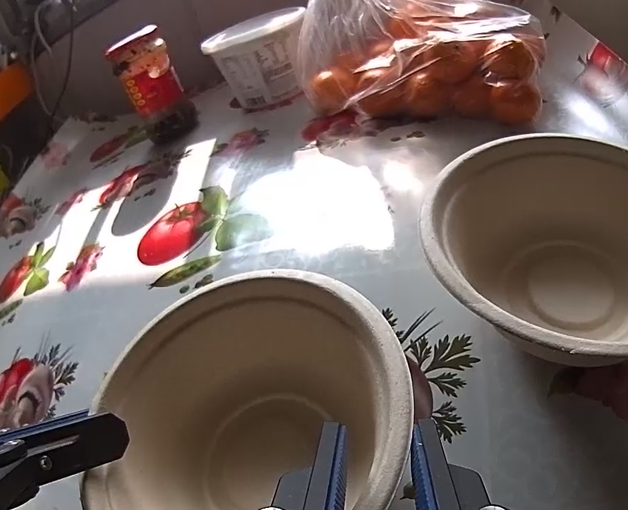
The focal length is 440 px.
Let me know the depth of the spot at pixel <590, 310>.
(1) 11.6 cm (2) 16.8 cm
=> (2)
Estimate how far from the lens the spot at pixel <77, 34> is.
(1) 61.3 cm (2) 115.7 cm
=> (1)
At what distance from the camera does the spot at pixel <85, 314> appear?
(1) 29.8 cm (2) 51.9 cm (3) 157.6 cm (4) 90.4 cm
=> (1)
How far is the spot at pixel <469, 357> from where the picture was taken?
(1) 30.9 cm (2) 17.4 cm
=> (2)
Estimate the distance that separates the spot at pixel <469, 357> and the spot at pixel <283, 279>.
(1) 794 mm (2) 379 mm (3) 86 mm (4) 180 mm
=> (3)
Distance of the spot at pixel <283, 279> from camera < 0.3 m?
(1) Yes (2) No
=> (1)
